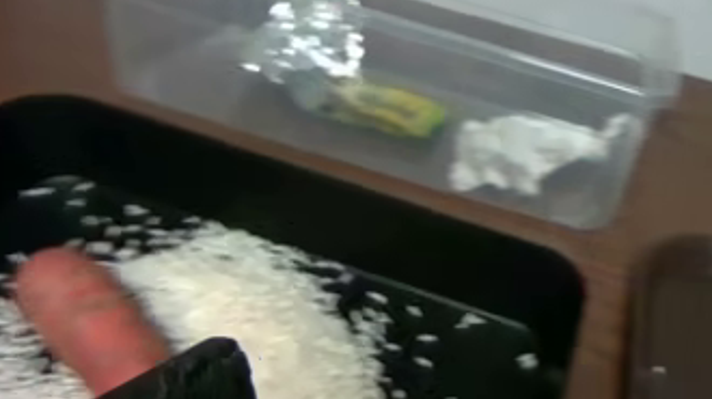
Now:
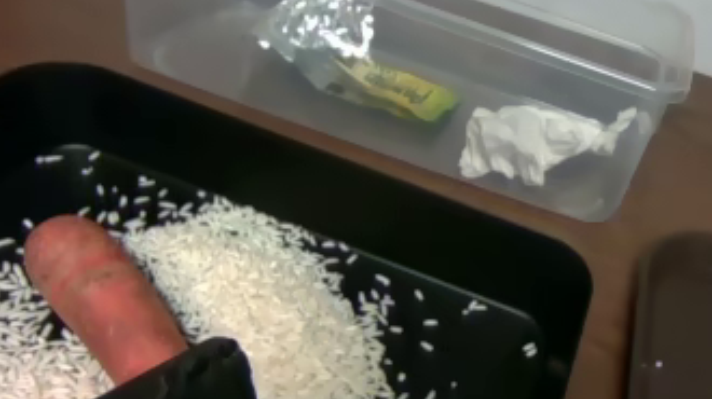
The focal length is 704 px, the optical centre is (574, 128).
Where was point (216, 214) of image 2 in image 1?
[208, 239]
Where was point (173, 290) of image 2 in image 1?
[166, 317]
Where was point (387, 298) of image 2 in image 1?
[384, 316]
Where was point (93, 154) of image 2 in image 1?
[84, 184]
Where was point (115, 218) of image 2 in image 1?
[106, 248]
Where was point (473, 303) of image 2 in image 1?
[468, 316]
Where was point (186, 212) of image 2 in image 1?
[178, 239]
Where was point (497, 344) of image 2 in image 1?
[494, 356]
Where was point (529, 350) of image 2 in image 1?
[526, 361]
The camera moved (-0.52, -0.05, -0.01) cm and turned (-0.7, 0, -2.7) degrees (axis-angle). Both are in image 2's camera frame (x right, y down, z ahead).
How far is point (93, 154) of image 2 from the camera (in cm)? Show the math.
Same point in image 1: (84, 184)
Lens distortion: too large to triangulate
Depth by eye ≈ 33.2 cm
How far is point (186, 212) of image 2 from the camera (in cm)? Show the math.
Same point in image 1: (178, 239)
Lens distortion: small
Without the rotation = (178, 239) rotated by (0.7, 0, 2.7) degrees = (174, 211)
Parallax in x = 174 - 186 = -12 px
Pixels from centre = 174 - 574 = -400 px
Depth = (focal length · move right - pixels from centre · move ahead) / parallax = (704 · (-0.52) - (-400) · (-0.01)) / (-12) = (-366.08 - 4) / (-12) = -370.08 / (-12) = 30.8 cm
